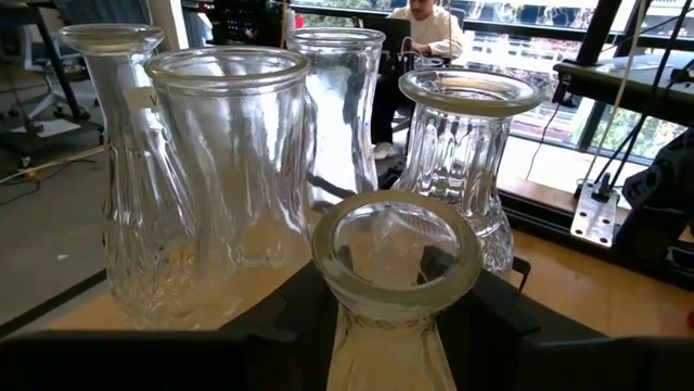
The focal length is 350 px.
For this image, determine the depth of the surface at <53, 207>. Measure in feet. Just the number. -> 6
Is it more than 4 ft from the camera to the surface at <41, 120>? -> yep
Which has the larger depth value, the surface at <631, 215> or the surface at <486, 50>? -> surface at <486, 50>
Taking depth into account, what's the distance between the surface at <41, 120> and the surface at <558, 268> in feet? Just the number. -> 11
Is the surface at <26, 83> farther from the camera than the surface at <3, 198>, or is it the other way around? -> surface at <26, 83>
